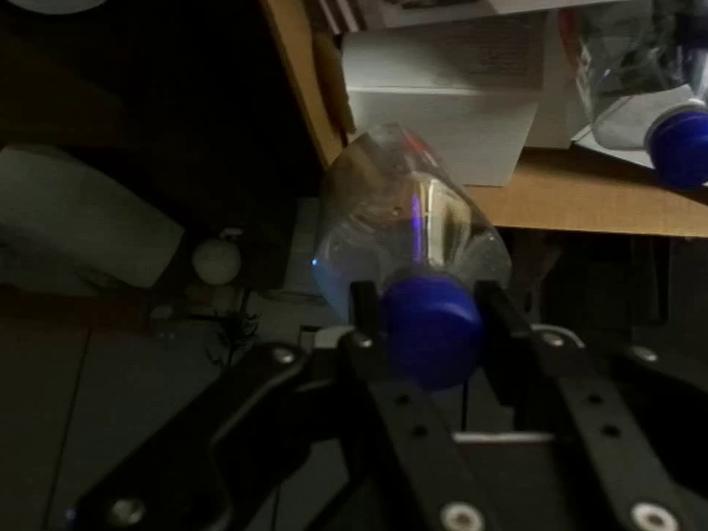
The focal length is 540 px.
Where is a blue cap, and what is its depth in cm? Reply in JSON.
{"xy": [431, 314], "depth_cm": 14.9}
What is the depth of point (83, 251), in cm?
232.8
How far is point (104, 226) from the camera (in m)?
2.287
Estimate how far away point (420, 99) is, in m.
0.384
